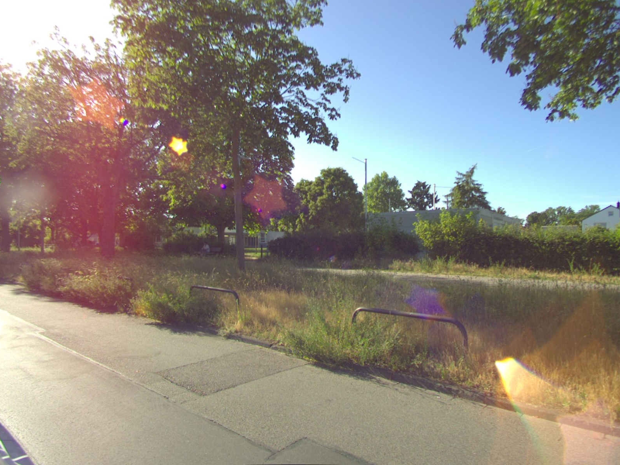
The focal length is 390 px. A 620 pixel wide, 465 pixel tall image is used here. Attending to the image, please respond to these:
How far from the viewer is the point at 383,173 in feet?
222

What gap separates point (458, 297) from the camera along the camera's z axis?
7663mm

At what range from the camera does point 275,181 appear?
28.5m

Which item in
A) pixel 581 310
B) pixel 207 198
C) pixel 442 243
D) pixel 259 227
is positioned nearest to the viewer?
pixel 581 310

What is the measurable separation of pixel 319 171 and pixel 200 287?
110ft

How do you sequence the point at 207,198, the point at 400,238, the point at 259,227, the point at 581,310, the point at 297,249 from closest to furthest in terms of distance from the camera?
the point at 581,310
the point at 400,238
the point at 297,249
the point at 207,198
the point at 259,227

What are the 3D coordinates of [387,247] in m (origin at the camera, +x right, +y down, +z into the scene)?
(3.40, 0.62, 17.23)

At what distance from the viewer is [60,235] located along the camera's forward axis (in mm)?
43801

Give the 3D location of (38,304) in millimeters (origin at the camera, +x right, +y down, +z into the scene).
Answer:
(-6545, 1694, 9109)

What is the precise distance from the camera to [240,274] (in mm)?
9837

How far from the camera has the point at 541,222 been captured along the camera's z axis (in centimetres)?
1450

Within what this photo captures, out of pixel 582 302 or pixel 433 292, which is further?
pixel 433 292

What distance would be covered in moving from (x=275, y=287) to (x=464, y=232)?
933 centimetres

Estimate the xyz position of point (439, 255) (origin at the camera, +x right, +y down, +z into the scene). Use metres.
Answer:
(5.30, 0.90, 16.06)

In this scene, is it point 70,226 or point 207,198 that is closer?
point 207,198

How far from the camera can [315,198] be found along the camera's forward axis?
132 ft

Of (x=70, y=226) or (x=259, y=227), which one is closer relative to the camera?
(x=259, y=227)

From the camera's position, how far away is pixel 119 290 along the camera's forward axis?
9.14m

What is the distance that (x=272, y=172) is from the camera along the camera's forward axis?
2819 centimetres

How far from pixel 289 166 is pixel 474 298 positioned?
2252 centimetres

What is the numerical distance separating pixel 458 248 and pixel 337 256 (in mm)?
5919

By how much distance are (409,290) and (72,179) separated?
22.7 metres

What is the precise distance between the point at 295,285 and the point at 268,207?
17915 millimetres
